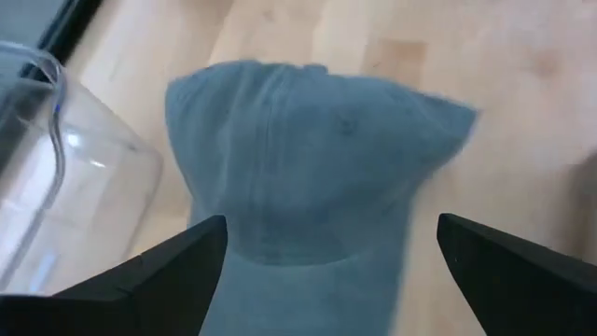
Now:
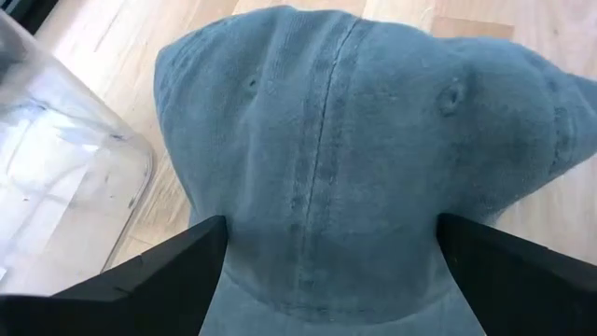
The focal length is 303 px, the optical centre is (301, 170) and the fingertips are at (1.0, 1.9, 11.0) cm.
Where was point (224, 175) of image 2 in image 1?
[210, 173]
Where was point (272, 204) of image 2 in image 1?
[238, 190]
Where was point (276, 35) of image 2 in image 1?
[243, 80]
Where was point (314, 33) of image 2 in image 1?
[265, 81]
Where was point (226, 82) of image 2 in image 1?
[211, 110]
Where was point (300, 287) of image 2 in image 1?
[260, 243]
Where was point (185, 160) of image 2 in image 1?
[185, 162]
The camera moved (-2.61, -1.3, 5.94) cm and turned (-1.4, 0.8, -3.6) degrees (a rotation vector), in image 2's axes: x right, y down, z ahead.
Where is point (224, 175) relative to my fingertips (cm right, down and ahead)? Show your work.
Same point in image 1: (210, 173)
Lens distortion: small, but the parallax is too slight for a reliable depth
Depth by eye ≈ 10.8 cm
Right of the camera = (x − centre x) × depth ÷ focal length = (224 − 301) × 10.8 ÷ 303 = -2.7 cm
Down from the camera = (y − centre y) × depth ÷ focal length = (175 − 170) × 10.8 ÷ 303 = 0.2 cm
From the fingertips = (right, down, depth) − fingertips = (-2.7, 0.2, 10.8) − (1.0, 1.9, 11.0) = (-3.7, -1.7, -0.2) cm
If I closed now, would that point be between the fingertips? maybe
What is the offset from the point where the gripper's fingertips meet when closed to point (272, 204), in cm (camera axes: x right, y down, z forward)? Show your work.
Same point in image 1: (238, 190)
Lens distortion: small
Without the rotation = (238, 190) rotated by (1.4, -0.8, 3.6) degrees = (233, 178)
Parallax in x = 233 − 272 = -39 px
Pixels from centre = 233 − 301 = -68 px
Depth = (focal length × move right − pixels from centre × move ahead) ÷ parallax = (303 × (-2.61) − (-68) × 5.94) ÷ (-39) = (-790.83 − (-403.92)) ÷ (-39) = -386.91 ÷ (-39) = 9.9 cm
Right of the camera = (x − centre x) × depth ÷ focal length = (272 − 301) × 9.9 ÷ 303 = -0.9 cm
Down from the camera = (y − centre y) × depth ÷ focal length = (204 − 170) × 9.9 ÷ 303 = 1.1 cm
From the fingertips = (right, down, depth) − fingertips = (-0.9, 1.1, 9.9) − (1.0, 1.9, 11.0) = (-1.9, -0.8, -1.1) cm
If I closed now, would that point be between the fingertips? maybe
